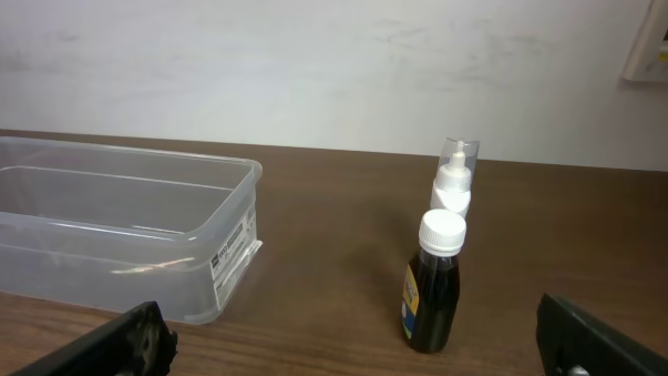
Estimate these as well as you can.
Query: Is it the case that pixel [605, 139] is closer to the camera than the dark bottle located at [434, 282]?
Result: no
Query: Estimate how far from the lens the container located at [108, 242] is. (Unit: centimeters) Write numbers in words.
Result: twenty-six centimetres
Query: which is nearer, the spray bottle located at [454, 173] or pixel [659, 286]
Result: the spray bottle located at [454, 173]
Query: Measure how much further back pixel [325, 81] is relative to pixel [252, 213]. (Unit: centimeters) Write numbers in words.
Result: twenty-five centimetres
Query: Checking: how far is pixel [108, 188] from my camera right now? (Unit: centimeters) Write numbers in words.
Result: thirty-eight centimetres
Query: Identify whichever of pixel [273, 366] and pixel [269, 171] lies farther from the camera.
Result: pixel [269, 171]
